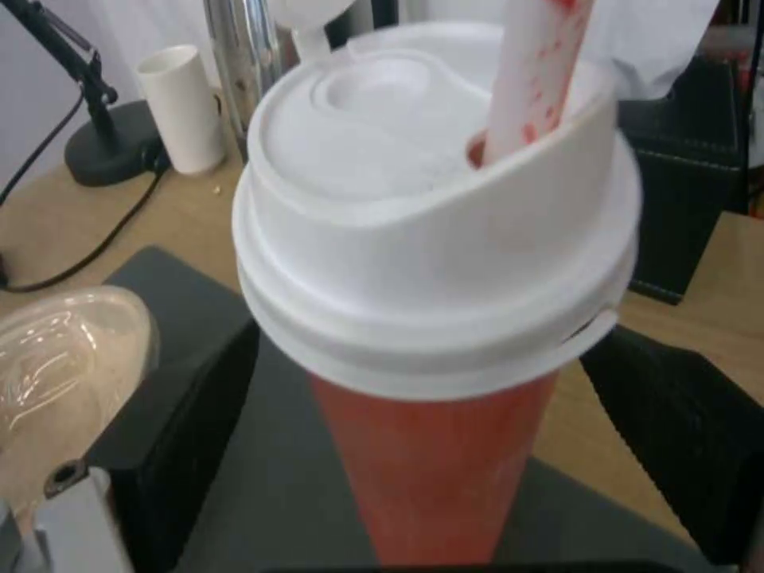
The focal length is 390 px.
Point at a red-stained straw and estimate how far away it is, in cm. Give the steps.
Position in the image: (528, 74)
Opposite edges: (496, 75), (568, 90)
Size in the image = sqrt((568 - 496)^2 + (90 - 75)^2) = 74 px
True size ≈ 1.0 cm
Depth = focal length * true size / size in the image = 390 * 1.0 / 74 = 5.3 cm
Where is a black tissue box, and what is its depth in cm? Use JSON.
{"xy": [676, 192], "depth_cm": 25.3}
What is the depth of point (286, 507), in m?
0.232
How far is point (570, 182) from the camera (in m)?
0.060
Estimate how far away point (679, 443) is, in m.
0.082
